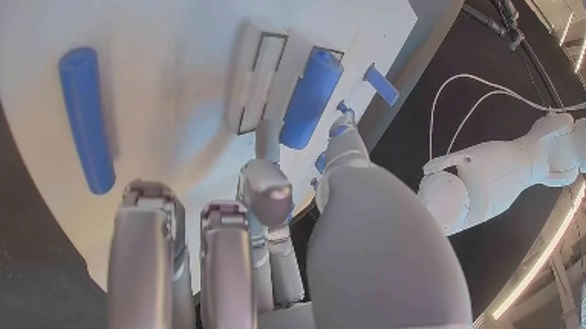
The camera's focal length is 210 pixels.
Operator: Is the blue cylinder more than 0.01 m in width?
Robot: Yep
